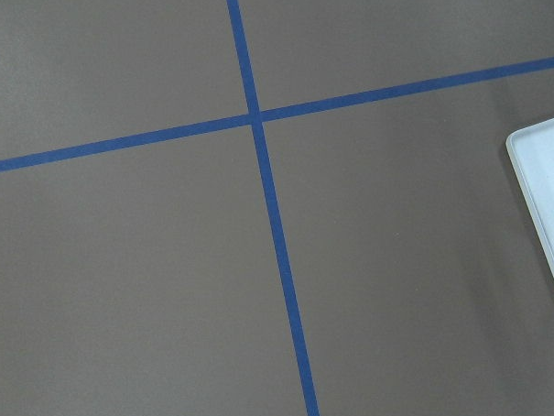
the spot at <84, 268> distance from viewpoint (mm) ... 371
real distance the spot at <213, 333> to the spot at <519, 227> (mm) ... 285
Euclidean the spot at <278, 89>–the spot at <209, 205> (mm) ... 121
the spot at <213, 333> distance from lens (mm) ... 367
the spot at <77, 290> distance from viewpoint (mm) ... 369
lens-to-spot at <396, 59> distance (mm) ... 386
